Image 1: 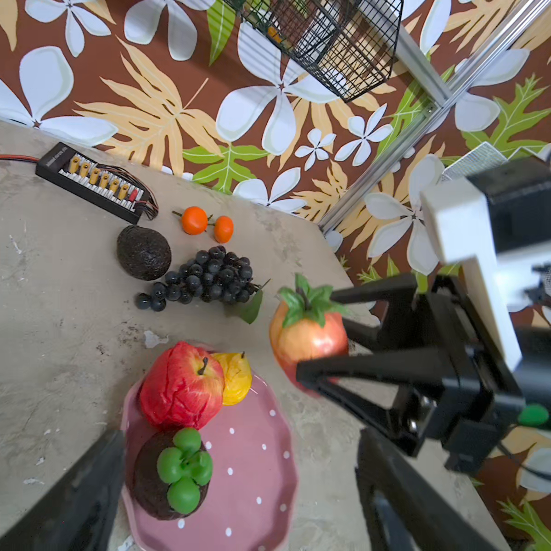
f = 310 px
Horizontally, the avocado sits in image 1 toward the left.
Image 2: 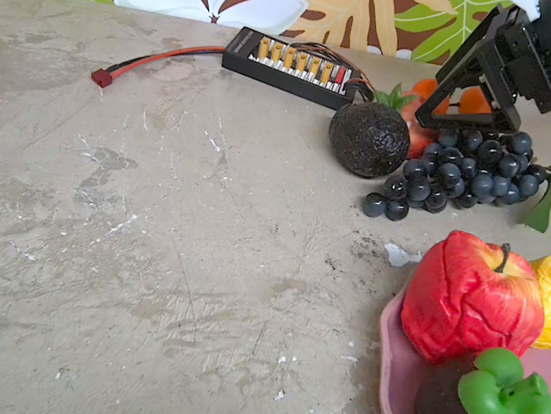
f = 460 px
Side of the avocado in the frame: right.
